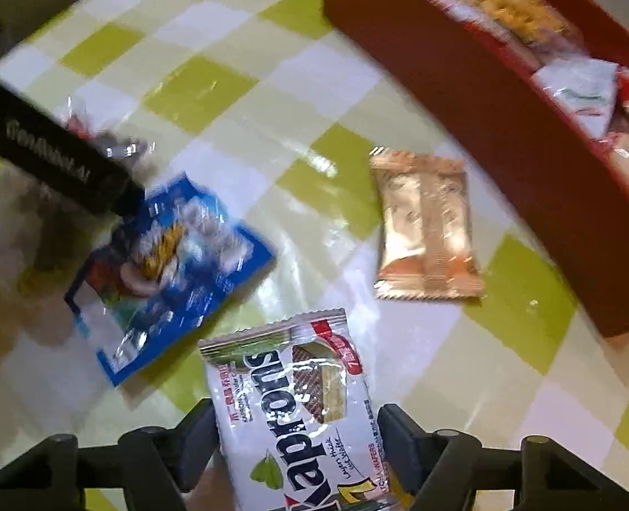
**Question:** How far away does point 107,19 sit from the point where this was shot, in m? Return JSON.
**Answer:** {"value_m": 0.276}

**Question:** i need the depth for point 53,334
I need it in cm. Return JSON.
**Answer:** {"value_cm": 17.0}

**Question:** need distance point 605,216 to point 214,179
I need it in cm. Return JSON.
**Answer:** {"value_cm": 18.7}

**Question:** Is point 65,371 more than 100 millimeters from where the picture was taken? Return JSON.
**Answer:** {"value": true}

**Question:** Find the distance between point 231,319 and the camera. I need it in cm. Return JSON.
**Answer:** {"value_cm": 17.7}

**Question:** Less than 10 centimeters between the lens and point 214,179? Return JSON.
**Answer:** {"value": false}

